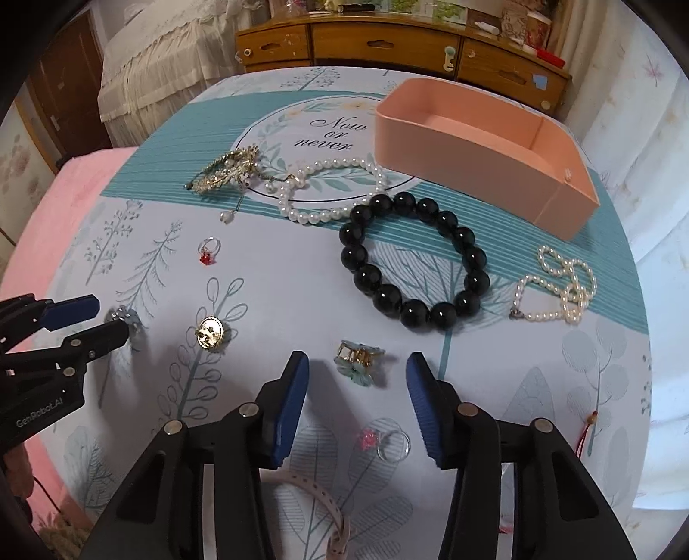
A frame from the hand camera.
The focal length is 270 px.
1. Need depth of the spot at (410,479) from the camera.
10.4 cm
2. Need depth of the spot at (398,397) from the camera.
12.3 cm
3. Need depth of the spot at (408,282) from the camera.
14.9 cm
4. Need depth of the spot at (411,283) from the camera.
14.9 cm
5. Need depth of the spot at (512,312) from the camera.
13.7 cm
